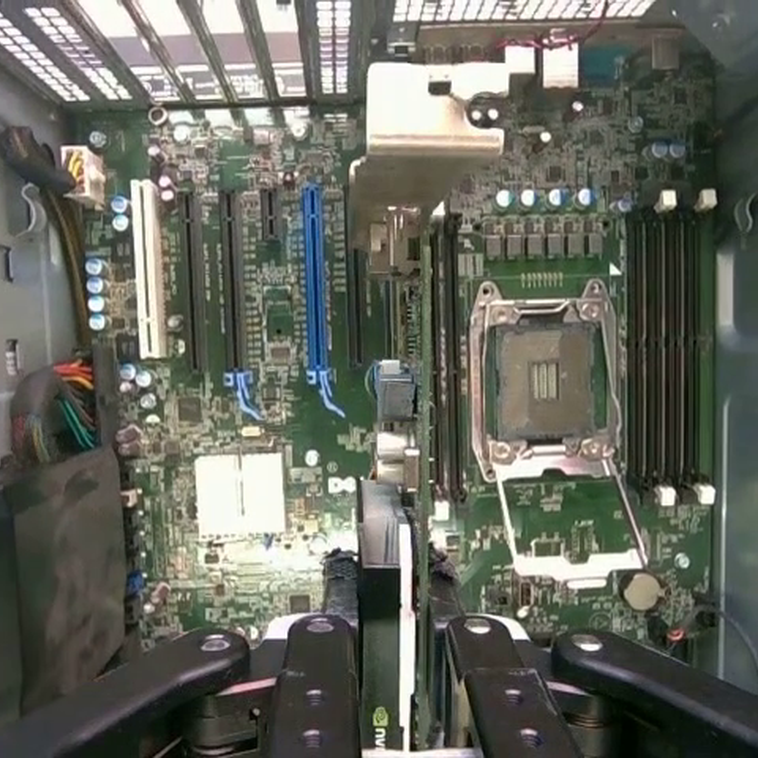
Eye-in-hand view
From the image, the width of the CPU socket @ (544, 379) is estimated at 7.9 cm.
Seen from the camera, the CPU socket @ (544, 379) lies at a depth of 31.9 cm.
